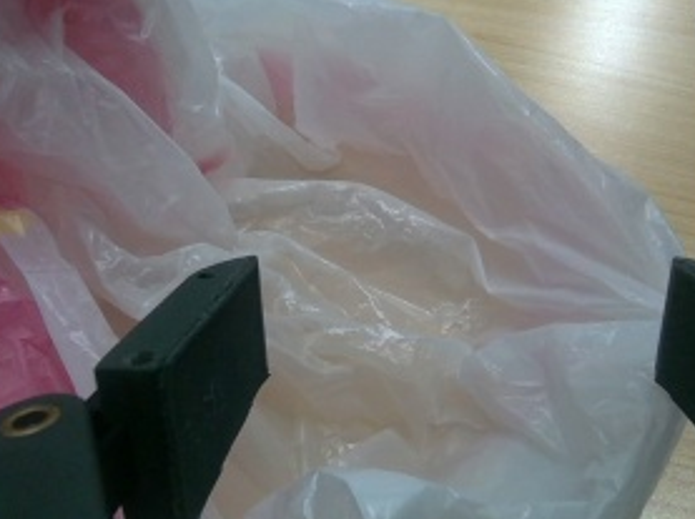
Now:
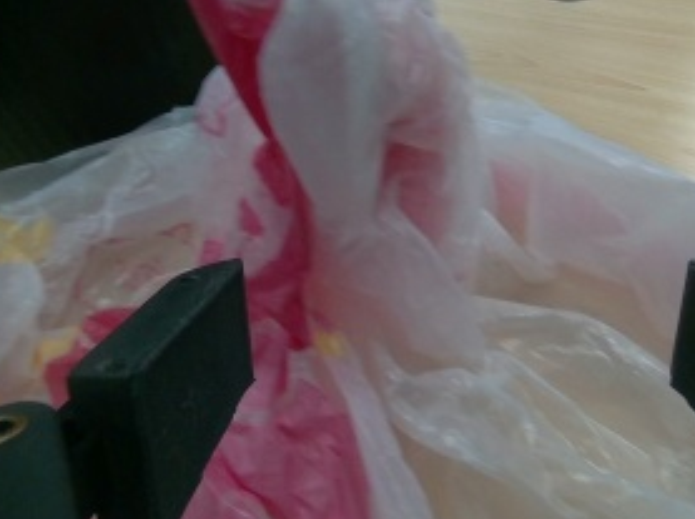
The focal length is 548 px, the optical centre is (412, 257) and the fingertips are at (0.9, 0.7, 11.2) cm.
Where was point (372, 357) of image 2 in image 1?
[78, 237]
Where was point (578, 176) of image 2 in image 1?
[322, 30]
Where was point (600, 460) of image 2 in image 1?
[374, 319]
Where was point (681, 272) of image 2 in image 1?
[446, 127]
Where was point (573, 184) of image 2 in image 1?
[320, 40]
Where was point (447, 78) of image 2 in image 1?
out of view
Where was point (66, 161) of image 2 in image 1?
out of view
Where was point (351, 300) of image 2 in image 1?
[42, 174]
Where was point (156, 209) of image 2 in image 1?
out of view
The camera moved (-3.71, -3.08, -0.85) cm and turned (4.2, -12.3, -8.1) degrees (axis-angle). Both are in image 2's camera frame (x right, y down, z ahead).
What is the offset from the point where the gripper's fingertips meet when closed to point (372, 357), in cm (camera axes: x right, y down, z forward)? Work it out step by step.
Same point in image 1: (78, 237)
Lens distortion: small
Corrected for the turn = (78, 237) rotated by (-4.2, 12.3, 8.1) degrees = (226, 243)
Parallax in x = 226 - 372 = -146 px
Pixels from centre = 226 - 412 = -186 px
Depth = (focal length * move right - pixels from centre * move ahead) / parallax = (548 * (-3.71) - (-186) * (-0.85)) / (-146) = (-2033.08 - 158.1) / (-146) = -2191.18 / (-146) = 15.0 cm
Right of the camera = (x - centre x) * depth / focal length = (372 - 412) * 15.0 / 548 = -1.1 cm
Down from the camera = (y - centre y) * depth / focal length = (357 - 257) * 15.0 / 548 = 2.7 cm
Offset = (right, down, depth) - fingertips = (-1.1, 2.7, 15.0) - (0.9, 0.7, 11.2) = (-2.0, 2.0, 3.8) cm
Between the fingers? no
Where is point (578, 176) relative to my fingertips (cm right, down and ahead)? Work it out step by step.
Same point in image 1: (322, 30)
Lens distortion: small
Corrected for the turn = (322, 30) rotated by (-4.2, 12.3, 8.1) degrees = (470, 75)
Parallax in x = 470 - 578 = -108 px
Pixels from centre = 470 - 412 = 58 px
Depth = (focal length * move right - pixels from centre * move ahead) / parallax = (548 * (-3.71) - 58 * (-0.85)) / (-108) = (-2033.08 - (-49.3)) / (-108) = -1983.78 / (-108) = 18.4 cm
Right of the camera = (x - centre x) * depth / focal length = (578 - 412) * 18.4 / 548 = 5.6 cm
Down from the camera = (y - centre y) * depth / focal length = (176 - 257) * 18.4 / 548 = -2.7 cm
Offset = (right, down, depth) - fingertips = (5.6, -2.7, 18.4) - (0.9, 0.7, 11.2) = (4.7, -3.4, 7.2) cm
Between the fingers? no
